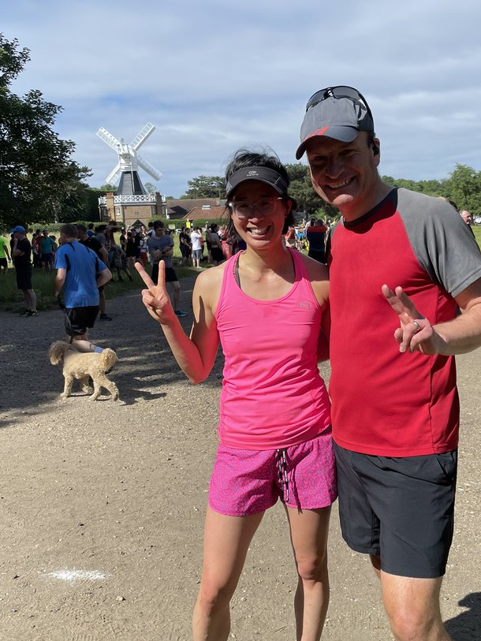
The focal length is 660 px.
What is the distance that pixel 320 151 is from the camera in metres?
2.12

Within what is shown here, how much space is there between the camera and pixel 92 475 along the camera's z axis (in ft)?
17.9

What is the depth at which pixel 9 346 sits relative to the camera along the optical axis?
11461mm

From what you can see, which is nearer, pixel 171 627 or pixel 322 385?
pixel 322 385

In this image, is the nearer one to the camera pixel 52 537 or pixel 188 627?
pixel 188 627

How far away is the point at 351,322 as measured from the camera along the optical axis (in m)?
2.12

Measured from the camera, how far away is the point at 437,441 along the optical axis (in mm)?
1975

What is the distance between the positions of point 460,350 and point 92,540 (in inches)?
123

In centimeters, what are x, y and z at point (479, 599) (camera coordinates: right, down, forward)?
(123, 143, 336)

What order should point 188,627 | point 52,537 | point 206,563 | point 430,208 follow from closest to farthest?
1. point 430,208
2. point 206,563
3. point 188,627
4. point 52,537

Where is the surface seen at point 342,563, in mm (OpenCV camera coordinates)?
(585, 1388, 3782)

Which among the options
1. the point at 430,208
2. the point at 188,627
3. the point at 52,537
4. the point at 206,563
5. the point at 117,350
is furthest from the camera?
the point at 117,350

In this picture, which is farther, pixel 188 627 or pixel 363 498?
pixel 188 627

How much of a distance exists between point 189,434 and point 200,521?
6.59ft

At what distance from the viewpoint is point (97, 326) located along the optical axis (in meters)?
13.3

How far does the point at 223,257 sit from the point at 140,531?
76.0ft

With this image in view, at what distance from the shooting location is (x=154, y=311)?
2.47 m

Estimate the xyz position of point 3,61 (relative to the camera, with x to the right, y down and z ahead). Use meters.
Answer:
(-8.04, -8.82, 22.82)

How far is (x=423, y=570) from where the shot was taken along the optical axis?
1.93 m

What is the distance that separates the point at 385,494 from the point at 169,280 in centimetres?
1081

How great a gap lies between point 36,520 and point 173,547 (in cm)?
108

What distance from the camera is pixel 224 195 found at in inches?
95.9

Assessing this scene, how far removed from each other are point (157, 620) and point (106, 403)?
4.66m
